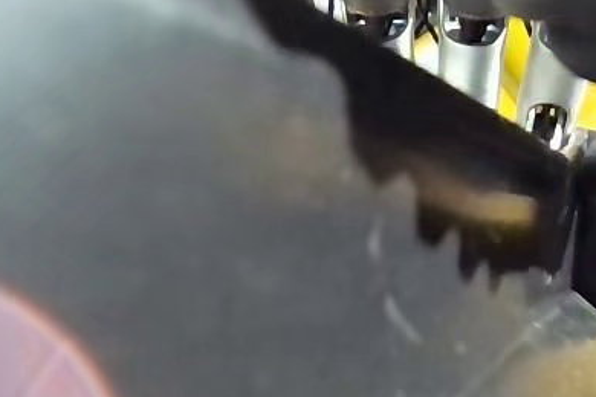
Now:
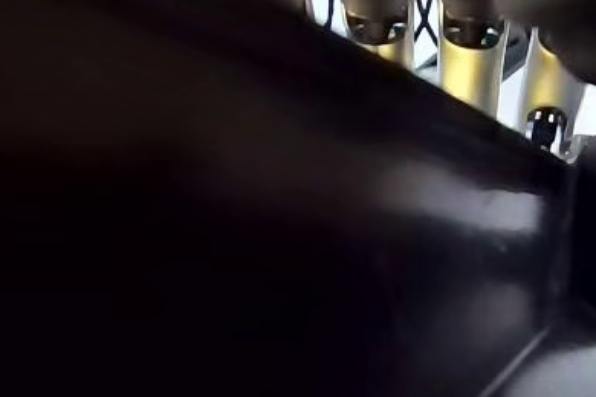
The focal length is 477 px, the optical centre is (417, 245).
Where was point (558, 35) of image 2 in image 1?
on the gripper
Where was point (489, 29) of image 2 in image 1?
on the gripper
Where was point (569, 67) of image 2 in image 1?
on the gripper
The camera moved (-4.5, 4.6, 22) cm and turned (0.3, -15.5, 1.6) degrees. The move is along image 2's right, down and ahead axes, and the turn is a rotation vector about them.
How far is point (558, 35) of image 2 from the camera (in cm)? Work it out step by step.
In image 1: it moves with the camera, so can't triangulate
Depth: about 6.7 cm
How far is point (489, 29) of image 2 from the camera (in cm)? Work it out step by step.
In image 1: it moves with the camera, so can't triangulate
Depth: about 10.5 cm
